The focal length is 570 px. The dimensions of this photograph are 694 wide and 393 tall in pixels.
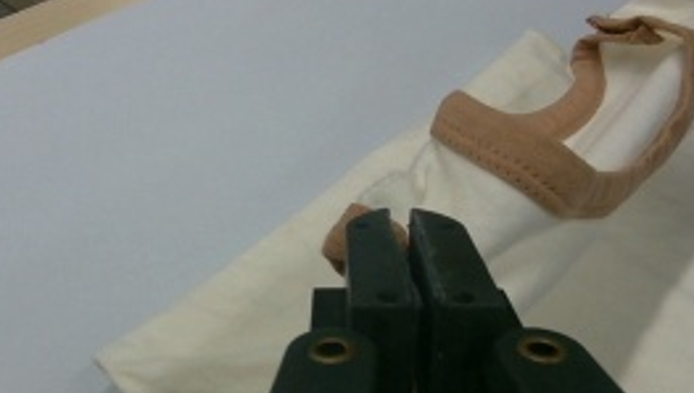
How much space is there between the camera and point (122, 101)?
1.048 feet

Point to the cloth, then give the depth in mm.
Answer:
[639, 299], 217 mm

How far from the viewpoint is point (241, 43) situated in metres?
0.358

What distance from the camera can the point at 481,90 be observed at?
0.991 ft

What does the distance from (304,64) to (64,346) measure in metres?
0.202

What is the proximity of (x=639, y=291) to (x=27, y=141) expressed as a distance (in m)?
0.296

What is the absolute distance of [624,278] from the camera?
0.224 metres

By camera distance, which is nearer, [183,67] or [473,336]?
[473,336]

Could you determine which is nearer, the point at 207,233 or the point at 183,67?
the point at 207,233

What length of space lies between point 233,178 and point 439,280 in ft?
0.671

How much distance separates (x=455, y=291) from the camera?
77 millimetres

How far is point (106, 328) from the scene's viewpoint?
0.215m

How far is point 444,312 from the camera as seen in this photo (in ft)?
0.239

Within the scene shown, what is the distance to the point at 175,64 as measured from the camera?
1.128 ft

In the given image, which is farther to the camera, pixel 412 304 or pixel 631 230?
pixel 631 230

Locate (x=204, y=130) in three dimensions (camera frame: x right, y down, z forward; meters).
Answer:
(-0.074, -0.034, 0.299)

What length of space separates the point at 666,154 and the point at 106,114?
266mm

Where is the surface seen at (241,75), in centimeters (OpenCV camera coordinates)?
(-6.1, -7.0, 33.4)
